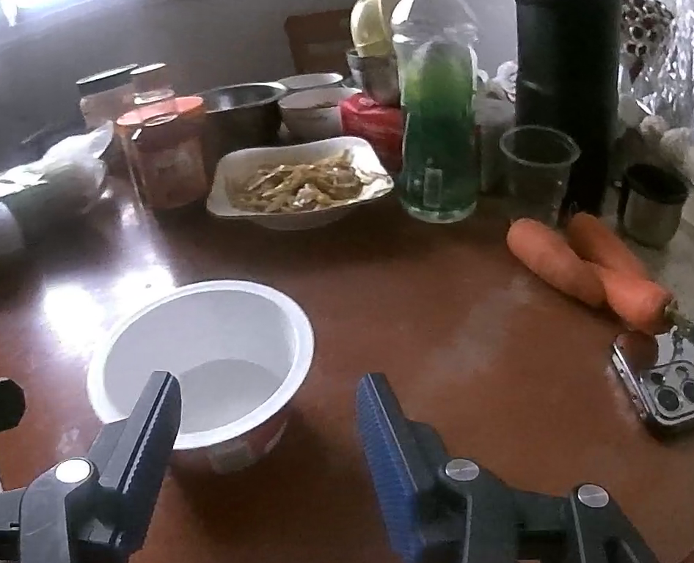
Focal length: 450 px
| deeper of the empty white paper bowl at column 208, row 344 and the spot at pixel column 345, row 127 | The spot at pixel column 345, row 127. |
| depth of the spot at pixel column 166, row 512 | 0.184 metres. |
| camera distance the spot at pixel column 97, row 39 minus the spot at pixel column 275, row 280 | 0.750 metres. |
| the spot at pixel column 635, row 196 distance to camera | 0.333 metres. |
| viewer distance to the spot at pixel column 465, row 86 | 0.320 metres. |
